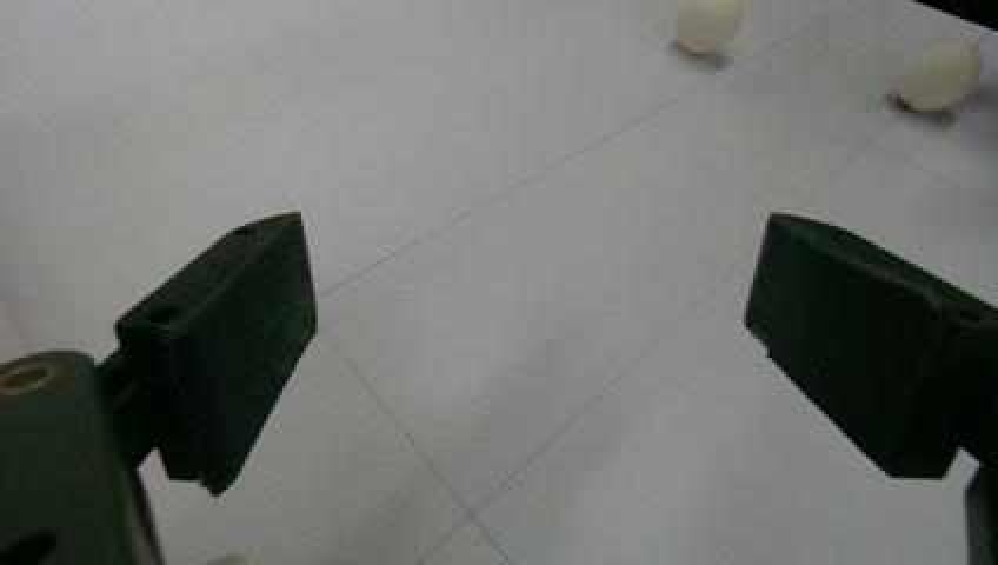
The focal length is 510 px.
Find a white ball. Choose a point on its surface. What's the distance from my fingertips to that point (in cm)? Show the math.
Where the fingertips would meet: at (521, 260), depth: about 10.8 cm
White ball: at (940, 69), depth: about 29.2 cm
Forward = object depth - fingertip depth = 29.2 - 10.8 = 18.4 cm
Right of the fingertips: about 24.9 cm
Down from the fingertips: about -11.8 cm
Total distance = sqrt(forward^2 + right^2 + down^2) = sqrt(18.4^2 + 24.9^2 + (-11.8)^2) = 33.1 cm
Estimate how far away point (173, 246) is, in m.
0.182
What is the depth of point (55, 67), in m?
0.238
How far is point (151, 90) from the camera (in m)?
0.237
